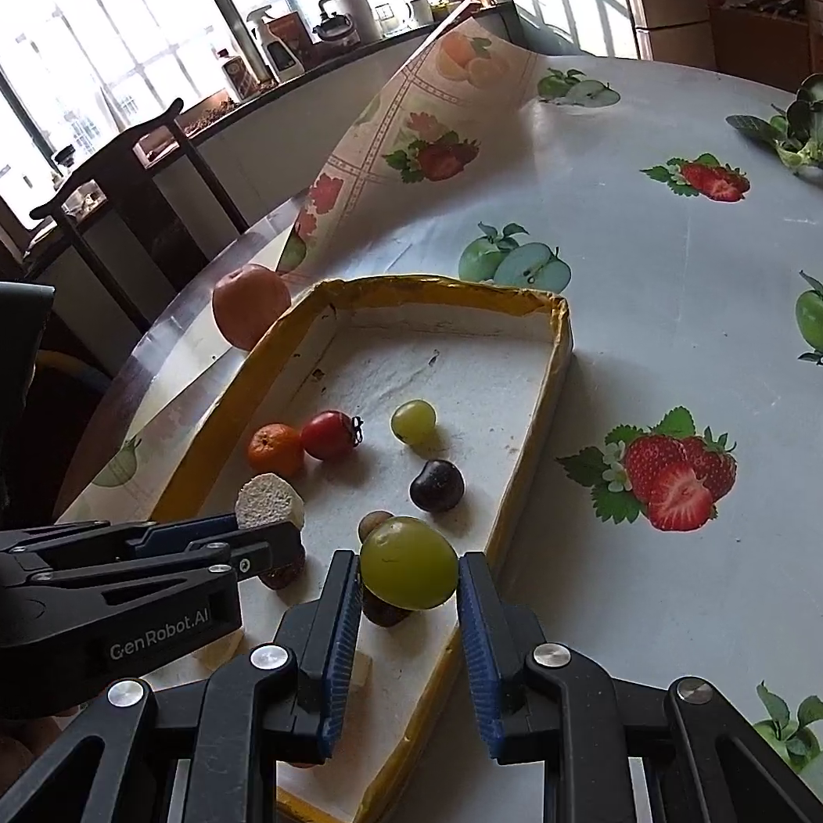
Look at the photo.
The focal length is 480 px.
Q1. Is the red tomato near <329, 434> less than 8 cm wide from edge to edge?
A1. yes

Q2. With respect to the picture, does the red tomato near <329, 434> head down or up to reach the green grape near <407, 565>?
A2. down

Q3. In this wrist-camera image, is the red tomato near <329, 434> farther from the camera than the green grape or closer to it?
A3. farther

